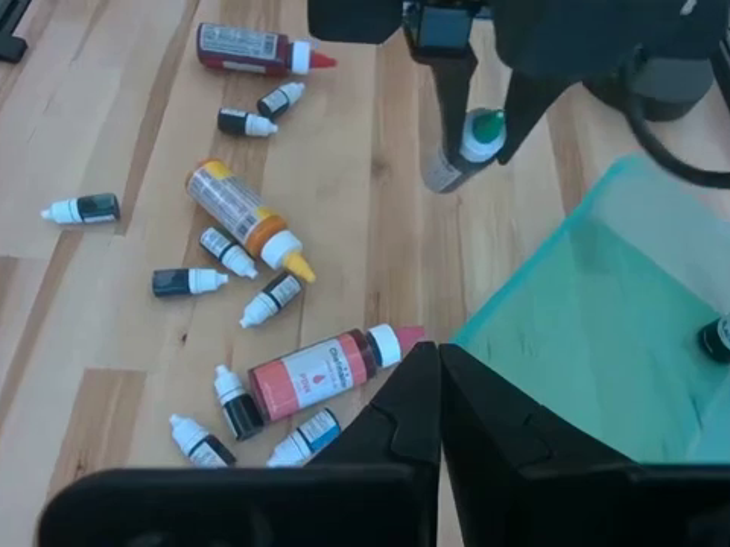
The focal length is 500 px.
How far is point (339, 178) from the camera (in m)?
0.42
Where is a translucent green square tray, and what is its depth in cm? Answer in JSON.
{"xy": [647, 266], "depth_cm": 42.7}
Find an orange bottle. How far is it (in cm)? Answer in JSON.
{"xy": [227, 198], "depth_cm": 35.0}
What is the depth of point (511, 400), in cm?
7.6
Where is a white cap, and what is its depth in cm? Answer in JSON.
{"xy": [285, 243], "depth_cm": 34.8}
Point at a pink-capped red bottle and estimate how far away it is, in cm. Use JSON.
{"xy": [301, 379], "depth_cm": 30.1}
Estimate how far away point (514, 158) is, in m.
0.46
